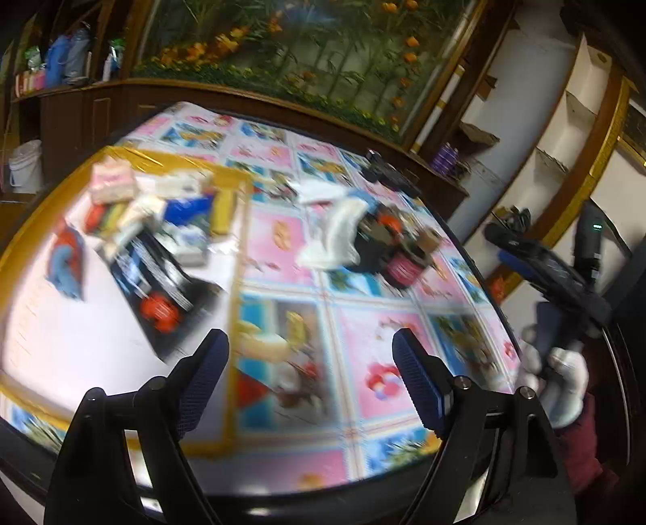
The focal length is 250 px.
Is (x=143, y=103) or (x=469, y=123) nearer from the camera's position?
(x=143, y=103)

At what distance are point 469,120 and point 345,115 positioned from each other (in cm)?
107.8

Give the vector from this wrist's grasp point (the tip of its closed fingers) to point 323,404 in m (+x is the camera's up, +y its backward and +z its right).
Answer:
(-0.079, -0.050, 0.010)

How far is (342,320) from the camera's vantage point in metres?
0.252

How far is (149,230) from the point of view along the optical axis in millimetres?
165

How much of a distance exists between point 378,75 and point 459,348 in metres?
1.514

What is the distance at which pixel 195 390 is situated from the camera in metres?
0.072

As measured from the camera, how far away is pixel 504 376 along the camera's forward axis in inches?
11.04

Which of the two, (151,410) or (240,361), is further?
(240,361)

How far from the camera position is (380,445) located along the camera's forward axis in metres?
0.167

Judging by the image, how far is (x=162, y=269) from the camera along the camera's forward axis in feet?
0.527

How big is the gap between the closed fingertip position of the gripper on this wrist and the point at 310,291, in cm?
13.4

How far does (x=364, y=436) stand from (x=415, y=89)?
5.670 ft

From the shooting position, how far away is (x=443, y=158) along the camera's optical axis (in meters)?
1.374

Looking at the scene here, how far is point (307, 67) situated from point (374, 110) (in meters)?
0.495

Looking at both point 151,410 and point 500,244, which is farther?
point 500,244

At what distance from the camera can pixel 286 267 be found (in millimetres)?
276

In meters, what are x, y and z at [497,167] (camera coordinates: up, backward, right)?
(0.688, -1.291, 1.314)

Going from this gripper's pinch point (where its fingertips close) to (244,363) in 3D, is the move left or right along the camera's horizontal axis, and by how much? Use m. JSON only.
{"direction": "left", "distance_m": 0.052}

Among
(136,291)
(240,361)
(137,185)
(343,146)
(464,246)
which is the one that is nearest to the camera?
(136,291)

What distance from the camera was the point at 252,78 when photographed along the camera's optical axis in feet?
3.453

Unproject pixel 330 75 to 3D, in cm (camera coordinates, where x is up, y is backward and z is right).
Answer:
(107.3, -111.0, 10.7)

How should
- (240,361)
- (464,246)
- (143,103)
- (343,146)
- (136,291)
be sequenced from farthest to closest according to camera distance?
(464,246) → (143,103) → (343,146) → (240,361) → (136,291)

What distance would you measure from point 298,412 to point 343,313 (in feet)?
0.390

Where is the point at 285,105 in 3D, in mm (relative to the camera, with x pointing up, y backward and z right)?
(844, -1115, -134)

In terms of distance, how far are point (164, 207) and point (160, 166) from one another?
0.110 metres

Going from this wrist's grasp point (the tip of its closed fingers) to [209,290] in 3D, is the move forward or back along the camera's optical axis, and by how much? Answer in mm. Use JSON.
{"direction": "forward", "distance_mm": 47}
